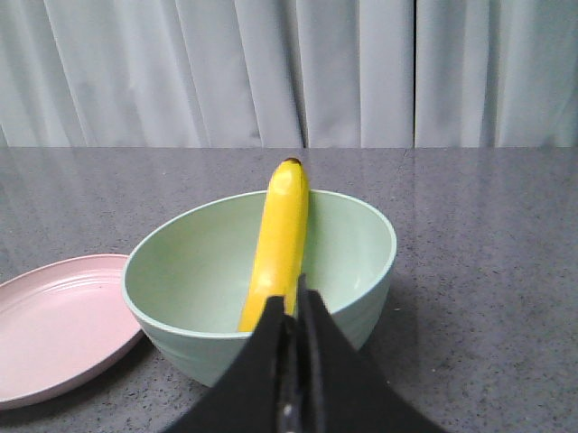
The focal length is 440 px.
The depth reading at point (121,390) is 34.7 cm.
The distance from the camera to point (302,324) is 9.6 cm.
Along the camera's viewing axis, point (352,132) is 79.2 cm out.
